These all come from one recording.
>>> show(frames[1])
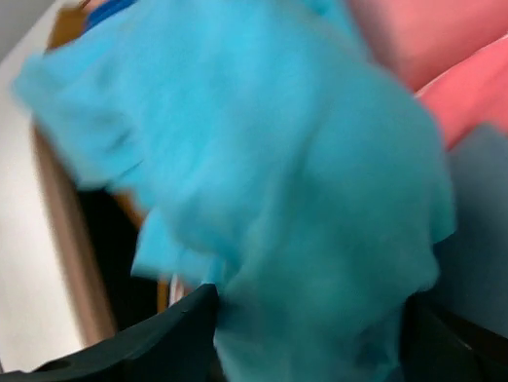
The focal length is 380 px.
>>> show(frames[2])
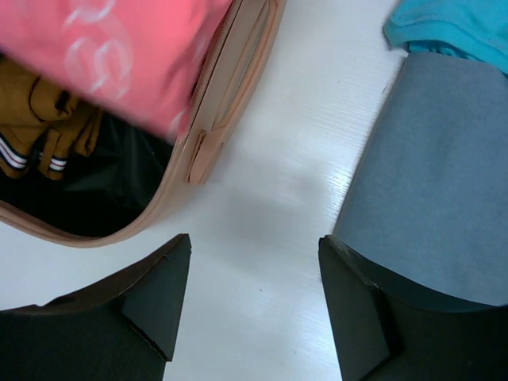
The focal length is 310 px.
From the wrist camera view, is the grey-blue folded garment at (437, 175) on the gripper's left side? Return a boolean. False
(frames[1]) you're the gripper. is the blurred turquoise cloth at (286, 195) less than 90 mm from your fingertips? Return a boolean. True
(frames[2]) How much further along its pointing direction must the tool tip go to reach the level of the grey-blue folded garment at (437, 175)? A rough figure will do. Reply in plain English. That'd be 120 mm.
